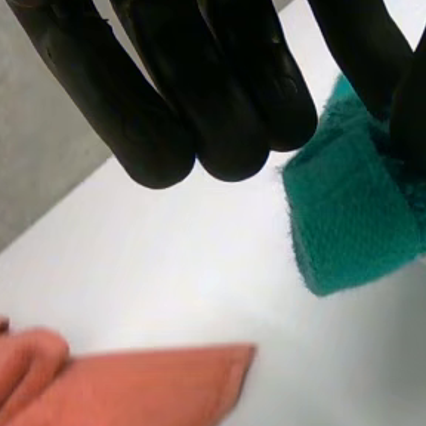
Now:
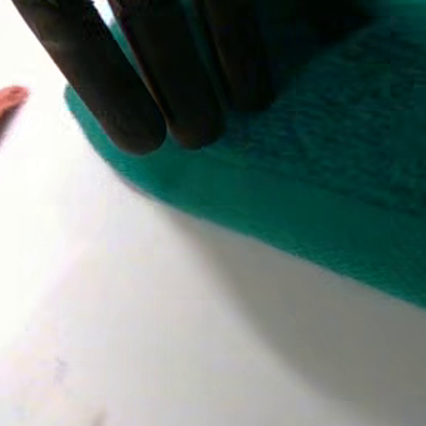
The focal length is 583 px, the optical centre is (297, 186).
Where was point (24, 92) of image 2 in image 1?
[257, 349]
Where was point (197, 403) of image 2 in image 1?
out of view
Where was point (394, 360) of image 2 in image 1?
out of view
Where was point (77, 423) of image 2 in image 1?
out of view
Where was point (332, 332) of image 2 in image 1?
out of view
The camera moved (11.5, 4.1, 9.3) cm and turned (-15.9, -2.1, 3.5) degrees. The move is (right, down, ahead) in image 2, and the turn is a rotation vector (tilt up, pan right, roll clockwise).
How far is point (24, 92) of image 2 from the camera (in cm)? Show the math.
Same point in image 1: (257, 349)
Lens distortion: small
Without the rotation = (257, 349) rotated by (15.9, 2.1, -3.5) degrees = (284, 185)
Disparity in x = 284 − 24 = 260 px
Pixels from centre = 284 − 297 = -13 px
Depth = (focal length × move right − pixels from centre × move ahead) / disparity = (583 × 11.5 − (-13) × 9.3) / 260 = (6704.5 − (-120.9)) / 260 = 6825.4 / 260 = 26.3 cm
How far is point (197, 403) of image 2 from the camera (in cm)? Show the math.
Same point in image 1: out of view, so can't triangulate
Depth by eye ≈ 12.4 cm
